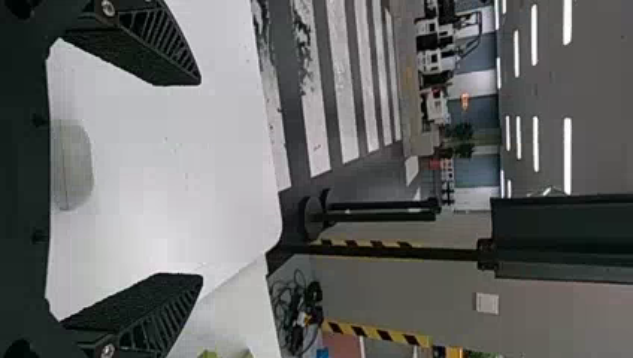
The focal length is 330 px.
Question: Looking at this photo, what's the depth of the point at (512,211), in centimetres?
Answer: 128.0 centimetres

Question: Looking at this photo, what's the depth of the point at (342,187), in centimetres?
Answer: 314.4 centimetres

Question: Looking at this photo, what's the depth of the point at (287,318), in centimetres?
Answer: 205.2 centimetres

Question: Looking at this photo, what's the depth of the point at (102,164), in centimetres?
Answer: 31.1 centimetres

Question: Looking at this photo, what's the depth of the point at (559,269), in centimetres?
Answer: 123.1 centimetres

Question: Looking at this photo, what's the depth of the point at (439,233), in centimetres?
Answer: 235.4 centimetres

